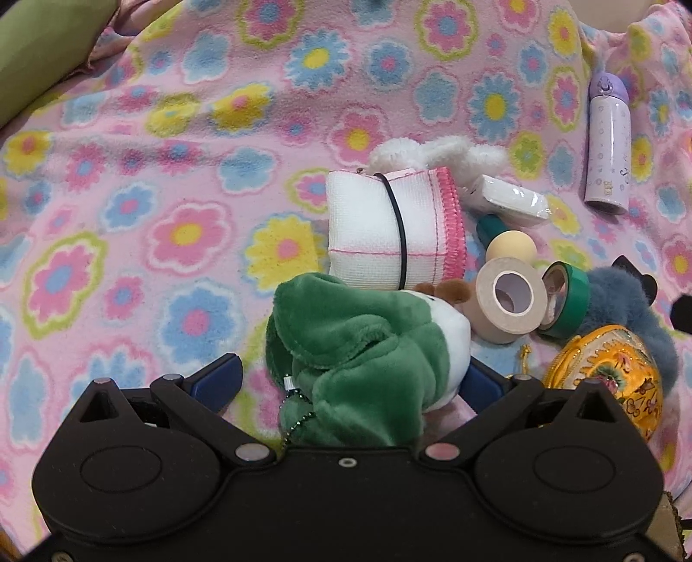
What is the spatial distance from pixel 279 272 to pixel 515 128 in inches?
11.65

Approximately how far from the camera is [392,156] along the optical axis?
207mm

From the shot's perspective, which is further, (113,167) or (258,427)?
(113,167)

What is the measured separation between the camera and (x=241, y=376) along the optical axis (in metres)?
0.135

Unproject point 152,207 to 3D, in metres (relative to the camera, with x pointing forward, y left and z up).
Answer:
(0.201, 0.145, 0.055)

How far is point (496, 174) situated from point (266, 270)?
18.7cm

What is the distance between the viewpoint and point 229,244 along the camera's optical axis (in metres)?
0.194

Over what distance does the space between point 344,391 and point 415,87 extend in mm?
294

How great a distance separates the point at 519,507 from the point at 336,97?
0.314 metres

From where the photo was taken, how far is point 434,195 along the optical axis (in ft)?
0.561

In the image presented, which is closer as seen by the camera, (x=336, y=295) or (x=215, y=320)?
(x=336, y=295)

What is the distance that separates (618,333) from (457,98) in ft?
0.878

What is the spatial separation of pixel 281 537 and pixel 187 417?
44 mm

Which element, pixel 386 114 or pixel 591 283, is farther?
pixel 386 114

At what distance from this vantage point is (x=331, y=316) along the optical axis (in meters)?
0.105

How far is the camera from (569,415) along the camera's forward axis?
0.207 ft

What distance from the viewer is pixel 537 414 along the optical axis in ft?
0.258

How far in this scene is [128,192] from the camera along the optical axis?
0.203 meters

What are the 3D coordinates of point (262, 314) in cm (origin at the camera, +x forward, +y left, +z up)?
(16.7, 4.7, -1.7)

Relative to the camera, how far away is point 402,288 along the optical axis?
6.79 inches

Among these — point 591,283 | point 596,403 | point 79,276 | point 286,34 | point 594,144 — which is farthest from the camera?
point 594,144

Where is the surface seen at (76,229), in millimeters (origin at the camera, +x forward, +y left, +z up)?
(169, 198, 38)

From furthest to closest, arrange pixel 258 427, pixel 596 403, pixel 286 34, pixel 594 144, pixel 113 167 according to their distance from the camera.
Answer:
pixel 594 144 > pixel 286 34 > pixel 113 167 > pixel 258 427 > pixel 596 403
